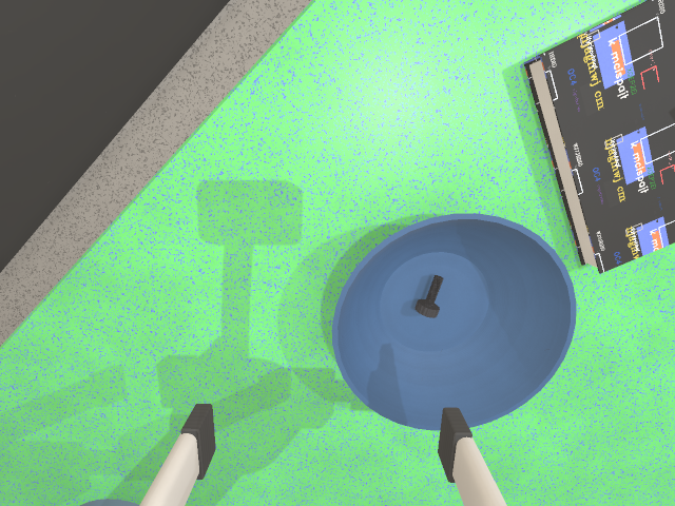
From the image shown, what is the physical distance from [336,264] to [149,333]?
0.446 ft

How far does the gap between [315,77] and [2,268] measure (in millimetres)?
1160

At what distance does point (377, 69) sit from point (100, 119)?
781 millimetres

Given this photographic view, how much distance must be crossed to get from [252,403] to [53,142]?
2.386 feet

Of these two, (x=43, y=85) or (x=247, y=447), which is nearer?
(x=247, y=447)

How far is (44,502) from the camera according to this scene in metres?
0.272

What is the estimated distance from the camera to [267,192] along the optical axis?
0.203m

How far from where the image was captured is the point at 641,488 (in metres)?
0.277

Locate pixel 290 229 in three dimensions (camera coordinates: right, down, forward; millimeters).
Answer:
(-29, -15, 209)

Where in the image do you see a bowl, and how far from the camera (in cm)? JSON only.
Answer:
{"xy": [474, 330], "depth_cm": 22.7}

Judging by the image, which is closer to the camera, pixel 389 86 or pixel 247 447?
pixel 389 86

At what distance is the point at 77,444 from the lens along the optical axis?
25.6cm

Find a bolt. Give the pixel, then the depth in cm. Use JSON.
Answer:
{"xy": [428, 303], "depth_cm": 21.1}

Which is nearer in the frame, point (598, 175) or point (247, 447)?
point (598, 175)

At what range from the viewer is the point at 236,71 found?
790mm

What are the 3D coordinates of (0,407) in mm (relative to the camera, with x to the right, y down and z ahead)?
(-243, 112, 245)

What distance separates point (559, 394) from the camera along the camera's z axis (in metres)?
0.248

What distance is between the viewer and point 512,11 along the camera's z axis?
0.177 metres

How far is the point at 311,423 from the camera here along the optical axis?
0.253 metres
